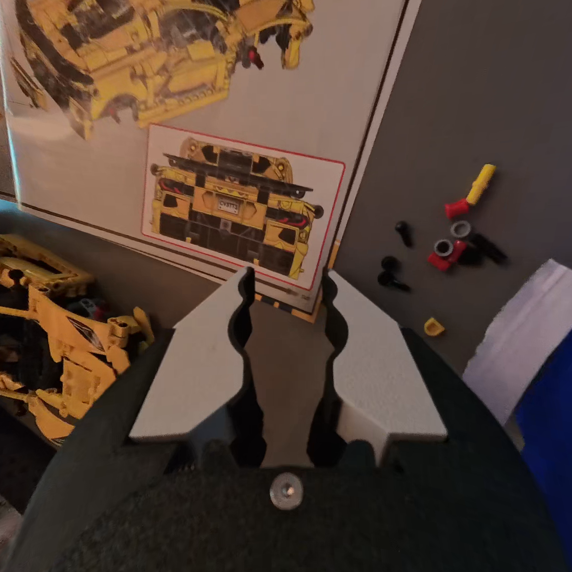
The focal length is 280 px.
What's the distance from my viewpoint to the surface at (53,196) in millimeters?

216

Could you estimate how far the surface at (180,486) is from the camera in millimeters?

49

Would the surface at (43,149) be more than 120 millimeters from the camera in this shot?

Yes

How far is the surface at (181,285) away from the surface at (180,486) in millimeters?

164

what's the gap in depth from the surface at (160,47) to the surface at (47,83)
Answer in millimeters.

29

